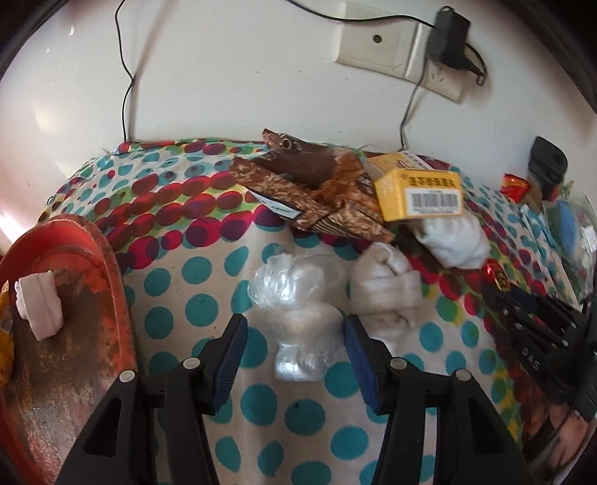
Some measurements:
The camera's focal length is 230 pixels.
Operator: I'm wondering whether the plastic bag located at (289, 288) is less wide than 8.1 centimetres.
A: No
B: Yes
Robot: B
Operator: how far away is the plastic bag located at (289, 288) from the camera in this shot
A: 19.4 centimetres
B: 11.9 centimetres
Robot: B
